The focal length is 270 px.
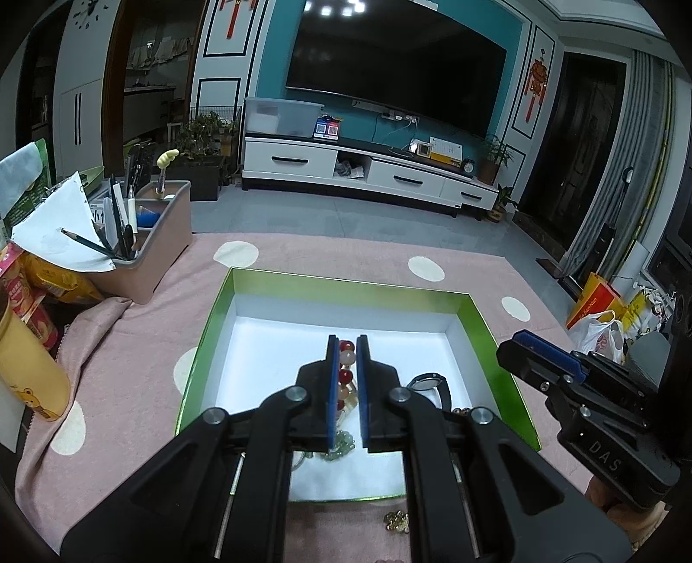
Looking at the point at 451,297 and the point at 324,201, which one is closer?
the point at 451,297

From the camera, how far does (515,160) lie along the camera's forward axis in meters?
2.066

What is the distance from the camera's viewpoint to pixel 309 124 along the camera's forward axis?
147.3 cm

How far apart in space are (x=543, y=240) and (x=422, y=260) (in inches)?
98.43

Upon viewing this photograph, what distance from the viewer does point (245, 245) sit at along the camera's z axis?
40.2cm

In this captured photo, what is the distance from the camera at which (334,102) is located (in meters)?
1.637

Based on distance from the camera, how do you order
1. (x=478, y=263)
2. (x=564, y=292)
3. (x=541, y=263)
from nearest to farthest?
(x=478, y=263), (x=564, y=292), (x=541, y=263)

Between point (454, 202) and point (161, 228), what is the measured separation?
2.077 metres

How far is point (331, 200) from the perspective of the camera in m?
1.749

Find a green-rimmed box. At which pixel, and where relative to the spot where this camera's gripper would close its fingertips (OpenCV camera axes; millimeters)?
[242,277], offset (-104, -32, 125)

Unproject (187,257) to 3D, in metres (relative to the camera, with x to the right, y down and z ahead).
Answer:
(-0.241, -0.027, 0.353)

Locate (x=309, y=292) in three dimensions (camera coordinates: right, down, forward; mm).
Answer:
(-38, 19, 274)

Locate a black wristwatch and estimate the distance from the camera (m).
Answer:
(426, 383), 0.249 m

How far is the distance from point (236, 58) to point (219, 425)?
207.4 centimetres

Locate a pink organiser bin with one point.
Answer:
(151,242)

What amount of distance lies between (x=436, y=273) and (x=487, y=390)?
0.260 metres

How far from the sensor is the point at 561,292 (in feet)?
5.018

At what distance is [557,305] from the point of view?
1.366m

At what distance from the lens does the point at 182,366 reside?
22.2 centimetres

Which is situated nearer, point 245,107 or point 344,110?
point 245,107

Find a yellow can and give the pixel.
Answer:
(26, 368)
